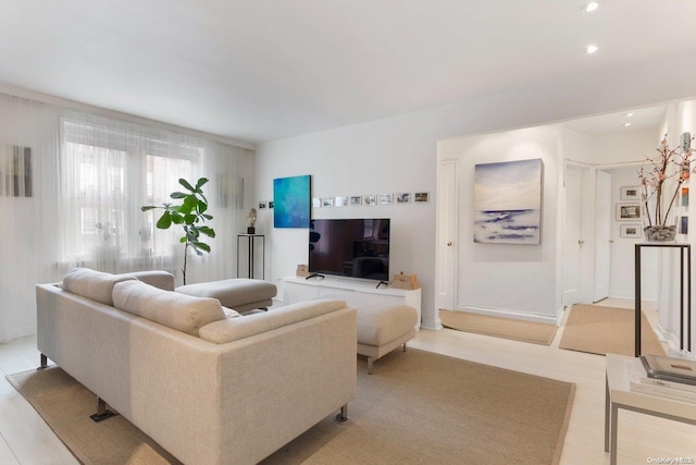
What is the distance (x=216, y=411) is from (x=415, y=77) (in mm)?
3037

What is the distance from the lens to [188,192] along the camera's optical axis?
16.2 ft

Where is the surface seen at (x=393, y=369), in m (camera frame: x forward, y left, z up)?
(2.89, -0.38, -1.14)

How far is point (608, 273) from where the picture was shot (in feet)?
19.5

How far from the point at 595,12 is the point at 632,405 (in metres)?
2.29

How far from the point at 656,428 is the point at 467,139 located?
3895 millimetres

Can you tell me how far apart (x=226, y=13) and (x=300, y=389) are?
2.31 meters

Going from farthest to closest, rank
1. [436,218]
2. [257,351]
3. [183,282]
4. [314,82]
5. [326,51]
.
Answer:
1. [183,282]
2. [436,218]
3. [314,82]
4. [326,51]
5. [257,351]

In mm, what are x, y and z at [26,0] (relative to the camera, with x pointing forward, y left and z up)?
(2119, 1964, 1416)

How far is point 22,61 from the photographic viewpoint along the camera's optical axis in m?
2.92

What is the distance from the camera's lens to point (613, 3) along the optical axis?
83.6 inches

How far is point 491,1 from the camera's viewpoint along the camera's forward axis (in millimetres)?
2115

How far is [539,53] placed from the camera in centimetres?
275

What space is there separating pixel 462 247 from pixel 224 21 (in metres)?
4.12

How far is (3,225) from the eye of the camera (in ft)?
11.4

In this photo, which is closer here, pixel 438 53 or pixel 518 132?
pixel 438 53

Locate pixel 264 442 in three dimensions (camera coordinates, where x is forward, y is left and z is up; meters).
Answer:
(1.54, 0.37, -0.93)

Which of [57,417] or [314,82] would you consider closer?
[57,417]

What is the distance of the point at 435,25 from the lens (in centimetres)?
237

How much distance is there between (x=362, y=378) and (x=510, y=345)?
5.85 ft

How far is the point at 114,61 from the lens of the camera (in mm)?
2885

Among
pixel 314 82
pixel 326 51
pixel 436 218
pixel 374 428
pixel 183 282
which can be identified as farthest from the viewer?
pixel 183 282

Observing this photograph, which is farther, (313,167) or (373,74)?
(313,167)
